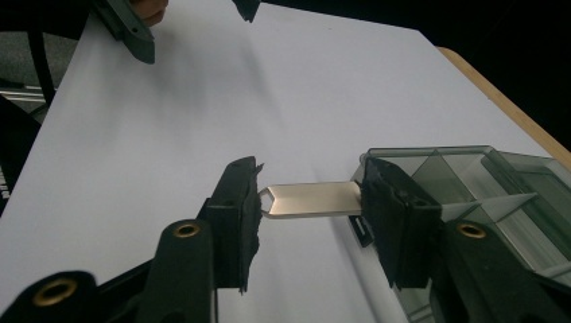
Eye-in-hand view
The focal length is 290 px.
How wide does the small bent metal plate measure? 1.0 centimeters
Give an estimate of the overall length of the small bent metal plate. 2.7 centimeters
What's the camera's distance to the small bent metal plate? 9.0 centimeters
